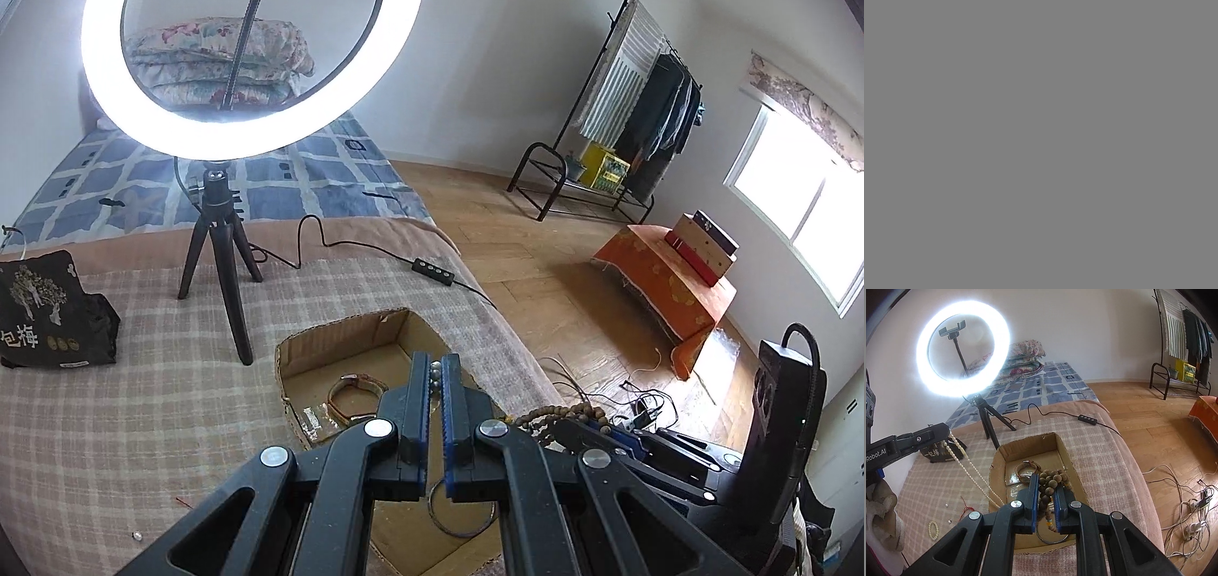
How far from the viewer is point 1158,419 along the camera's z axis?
0.843 metres

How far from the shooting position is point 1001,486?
0.997 feet

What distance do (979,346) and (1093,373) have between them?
142.4 centimetres

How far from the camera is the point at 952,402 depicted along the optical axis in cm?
90.1

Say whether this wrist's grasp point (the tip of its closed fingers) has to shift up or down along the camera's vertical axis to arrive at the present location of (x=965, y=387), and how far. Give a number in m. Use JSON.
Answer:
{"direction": "up", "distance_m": 0.184}

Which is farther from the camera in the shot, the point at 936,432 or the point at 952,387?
the point at 952,387

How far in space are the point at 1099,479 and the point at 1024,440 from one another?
8.22 inches

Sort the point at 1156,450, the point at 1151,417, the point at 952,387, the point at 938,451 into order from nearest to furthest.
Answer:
the point at 952,387 → the point at 938,451 → the point at 1156,450 → the point at 1151,417

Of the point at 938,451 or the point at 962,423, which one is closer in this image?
the point at 938,451

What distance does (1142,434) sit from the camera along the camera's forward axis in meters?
0.777

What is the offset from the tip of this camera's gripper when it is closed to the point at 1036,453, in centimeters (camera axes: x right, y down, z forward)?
(-1.9, -0.6, 24.9)

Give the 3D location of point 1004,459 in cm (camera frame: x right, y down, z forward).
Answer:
(-10.9, 4.8, 37.2)

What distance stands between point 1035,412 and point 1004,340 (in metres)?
0.352

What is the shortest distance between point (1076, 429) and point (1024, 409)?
0.270 meters

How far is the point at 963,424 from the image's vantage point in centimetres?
65.9

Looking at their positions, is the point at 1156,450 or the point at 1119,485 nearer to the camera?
the point at 1119,485

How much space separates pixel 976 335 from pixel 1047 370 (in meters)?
0.975

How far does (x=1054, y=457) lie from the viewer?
0.359 meters

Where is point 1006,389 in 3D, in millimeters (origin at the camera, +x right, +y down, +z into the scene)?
(-276, -397, 940)

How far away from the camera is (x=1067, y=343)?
1212mm

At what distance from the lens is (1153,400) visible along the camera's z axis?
105.2 centimetres

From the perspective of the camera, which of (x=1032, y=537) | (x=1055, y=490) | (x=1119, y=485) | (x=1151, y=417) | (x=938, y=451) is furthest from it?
(x=1151, y=417)

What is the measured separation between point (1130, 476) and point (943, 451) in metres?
0.610

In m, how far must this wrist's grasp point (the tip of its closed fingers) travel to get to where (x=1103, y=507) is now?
0.194

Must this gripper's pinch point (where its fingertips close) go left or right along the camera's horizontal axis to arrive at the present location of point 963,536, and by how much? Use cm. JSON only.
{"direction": "left", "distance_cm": 4.3}

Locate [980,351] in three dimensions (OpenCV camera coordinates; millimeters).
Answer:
(-730, -1071, 1200)

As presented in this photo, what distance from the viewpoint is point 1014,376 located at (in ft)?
3.415
